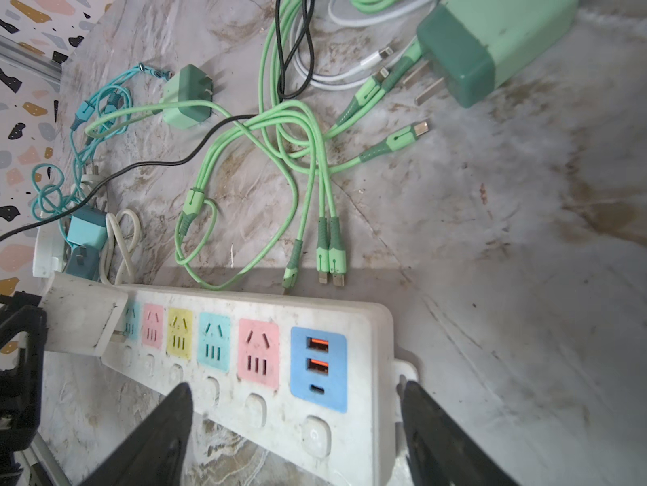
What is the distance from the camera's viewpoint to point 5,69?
52.5cm

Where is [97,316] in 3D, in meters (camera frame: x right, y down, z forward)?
(-0.197, 0.060, 0.218)

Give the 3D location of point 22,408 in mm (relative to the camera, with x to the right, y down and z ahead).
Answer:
(-211, 108, 170)

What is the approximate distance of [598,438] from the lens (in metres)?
0.113

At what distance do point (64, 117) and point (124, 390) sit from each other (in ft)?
1.876

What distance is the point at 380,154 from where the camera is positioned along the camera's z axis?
6.42 inches

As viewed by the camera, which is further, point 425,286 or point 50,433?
point 50,433

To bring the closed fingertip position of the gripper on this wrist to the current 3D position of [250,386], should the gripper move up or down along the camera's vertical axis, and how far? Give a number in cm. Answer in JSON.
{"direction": "down", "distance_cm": 2.8}

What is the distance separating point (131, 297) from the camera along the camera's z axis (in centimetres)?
24.2

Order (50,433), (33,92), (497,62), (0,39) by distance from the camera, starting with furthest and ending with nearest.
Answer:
(33,92) → (0,39) → (50,433) → (497,62)

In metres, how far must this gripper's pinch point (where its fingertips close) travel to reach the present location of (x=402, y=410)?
0.037

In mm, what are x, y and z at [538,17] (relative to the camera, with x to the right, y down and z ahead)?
(82, -82, 113)

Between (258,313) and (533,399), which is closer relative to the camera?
(533,399)

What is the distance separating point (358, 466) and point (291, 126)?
0.639 ft

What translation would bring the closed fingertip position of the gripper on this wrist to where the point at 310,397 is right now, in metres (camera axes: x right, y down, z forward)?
(0.002, 0.021, 0.041)

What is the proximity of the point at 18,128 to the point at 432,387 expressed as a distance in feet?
2.949

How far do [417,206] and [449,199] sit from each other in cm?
1.5

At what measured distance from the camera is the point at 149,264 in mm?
290

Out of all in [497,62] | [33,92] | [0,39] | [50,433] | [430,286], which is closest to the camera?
[497,62]

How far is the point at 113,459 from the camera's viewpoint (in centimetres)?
5.9

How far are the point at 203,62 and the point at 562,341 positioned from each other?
0.341 metres

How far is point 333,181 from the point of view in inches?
7.06

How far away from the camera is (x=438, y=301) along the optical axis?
0.470 feet

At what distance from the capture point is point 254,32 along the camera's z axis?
0.762 feet

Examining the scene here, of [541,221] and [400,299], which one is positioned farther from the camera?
[400,299]

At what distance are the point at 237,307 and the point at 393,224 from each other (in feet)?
0.347

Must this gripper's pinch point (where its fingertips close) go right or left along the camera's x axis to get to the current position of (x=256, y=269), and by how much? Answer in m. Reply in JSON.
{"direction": "left", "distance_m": 0.043}
